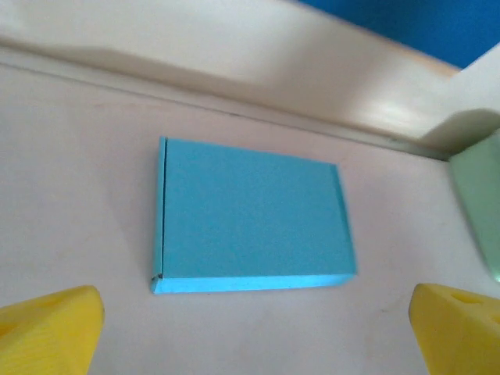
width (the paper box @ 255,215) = 0.140 metres
